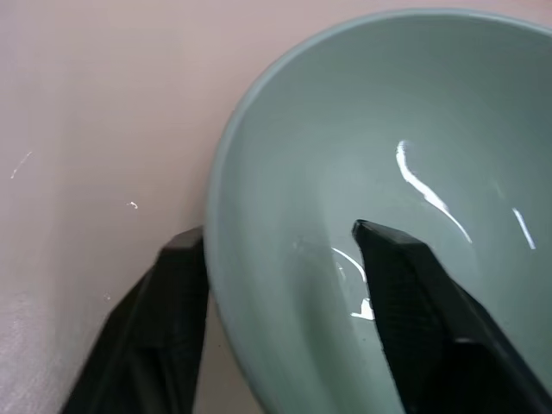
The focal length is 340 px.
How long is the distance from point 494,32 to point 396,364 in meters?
0.10

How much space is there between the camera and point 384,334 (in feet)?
0.26

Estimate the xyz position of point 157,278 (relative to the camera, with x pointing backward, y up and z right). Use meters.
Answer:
(-0.067, -0.014, -0.023)

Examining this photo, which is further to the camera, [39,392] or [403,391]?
[39,392]

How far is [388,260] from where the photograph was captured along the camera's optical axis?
0.258ft

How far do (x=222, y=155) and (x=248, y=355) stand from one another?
42mm

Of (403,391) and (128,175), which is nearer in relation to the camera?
(403,391)

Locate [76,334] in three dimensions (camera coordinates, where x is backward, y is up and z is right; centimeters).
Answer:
(-10.4, -4.0, -6.0)

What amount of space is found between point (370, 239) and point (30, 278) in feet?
0.35

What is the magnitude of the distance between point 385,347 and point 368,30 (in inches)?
3.28

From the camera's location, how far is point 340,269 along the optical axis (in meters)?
0.12

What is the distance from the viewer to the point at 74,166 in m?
0.12

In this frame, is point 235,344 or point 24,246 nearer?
point 235,344

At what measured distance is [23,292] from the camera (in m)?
0.11

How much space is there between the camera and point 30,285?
0.353 feet

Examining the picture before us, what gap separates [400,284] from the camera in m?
0.07

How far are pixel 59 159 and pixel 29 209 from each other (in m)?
0.02

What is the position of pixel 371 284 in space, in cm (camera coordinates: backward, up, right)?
(-8.9, -2.0, 2.6)

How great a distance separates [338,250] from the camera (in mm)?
119

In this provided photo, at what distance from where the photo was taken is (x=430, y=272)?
0.07 metres
